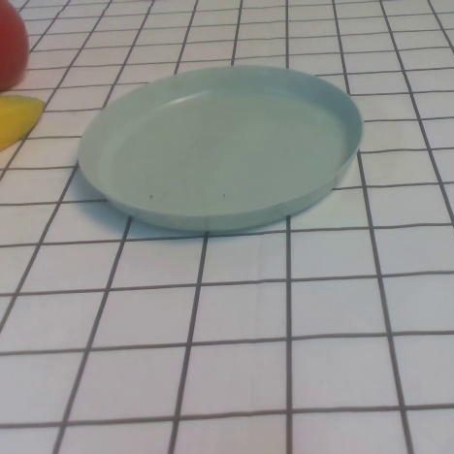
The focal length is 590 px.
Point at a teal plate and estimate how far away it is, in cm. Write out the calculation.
Location: (234, 147)
Edges: (79, 148), (357, 148)
Span in the image = 357 - 79 = 278 px
True span ≈ 18.8 cm
Distance from the camera = focal length · true span / span in the image = 590 · 18.8 / 278 = 39.9 cm
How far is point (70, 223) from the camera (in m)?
0.372
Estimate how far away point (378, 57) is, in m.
0.533
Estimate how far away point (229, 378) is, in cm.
28.2
